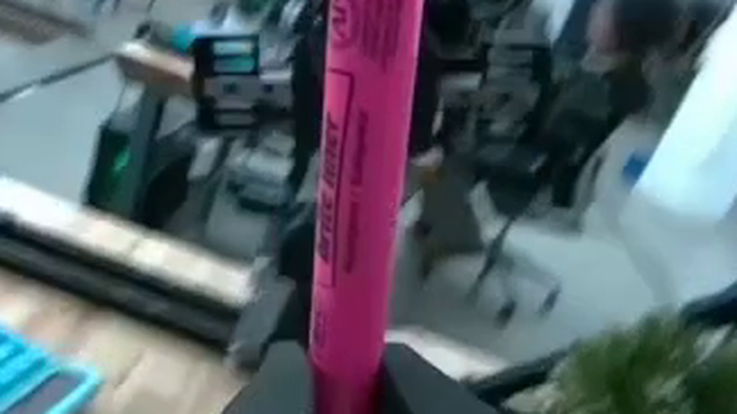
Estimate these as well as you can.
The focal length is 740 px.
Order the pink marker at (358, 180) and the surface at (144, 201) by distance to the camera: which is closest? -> the pink marker at (358, 180)
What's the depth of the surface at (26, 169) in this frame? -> about 3.00 m
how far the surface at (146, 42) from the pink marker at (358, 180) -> about 1.91 m
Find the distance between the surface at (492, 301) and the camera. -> about 3.29 m
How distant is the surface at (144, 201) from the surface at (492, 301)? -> about 1.71 m
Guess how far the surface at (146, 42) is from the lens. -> about 1.86 m
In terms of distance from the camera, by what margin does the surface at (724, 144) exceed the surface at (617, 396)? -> about 4.60 m
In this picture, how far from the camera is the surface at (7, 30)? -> about 4.60 m
